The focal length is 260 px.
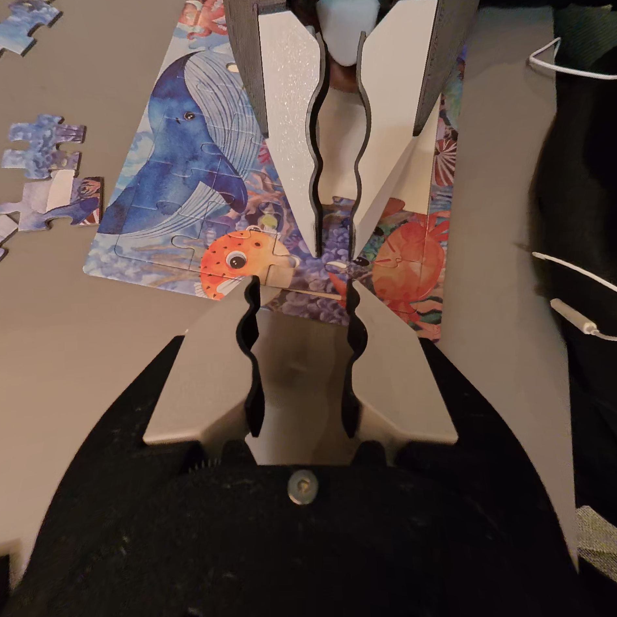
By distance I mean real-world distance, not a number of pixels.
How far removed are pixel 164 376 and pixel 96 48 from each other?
0.260 m

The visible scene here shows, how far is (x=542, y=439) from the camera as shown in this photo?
0.490ft

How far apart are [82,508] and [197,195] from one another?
16.5 centimetres

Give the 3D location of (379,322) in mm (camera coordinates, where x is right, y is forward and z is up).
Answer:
(27, 101, -5)

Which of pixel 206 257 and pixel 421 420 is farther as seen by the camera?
pixel 206 257

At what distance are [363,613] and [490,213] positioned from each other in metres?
0.209

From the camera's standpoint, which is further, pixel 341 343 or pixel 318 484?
pixel 341 343

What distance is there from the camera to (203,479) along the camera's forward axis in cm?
5.1

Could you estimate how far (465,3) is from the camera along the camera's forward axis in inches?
3.58

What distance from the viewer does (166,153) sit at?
0.173 metres

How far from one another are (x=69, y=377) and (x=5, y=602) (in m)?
0.102

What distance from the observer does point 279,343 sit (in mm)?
153

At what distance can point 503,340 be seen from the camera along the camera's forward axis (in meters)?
0.160

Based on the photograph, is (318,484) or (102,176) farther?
(102,176)

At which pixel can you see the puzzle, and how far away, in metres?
(184, 171), 0.171 metres

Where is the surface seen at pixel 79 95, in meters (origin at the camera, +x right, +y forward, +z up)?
(-0.159, 0.180, 0.147)

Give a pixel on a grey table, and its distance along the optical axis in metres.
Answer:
(56, 326), 0.149 metres

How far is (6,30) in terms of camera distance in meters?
0.186

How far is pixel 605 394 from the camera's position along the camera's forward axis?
0.148 meters
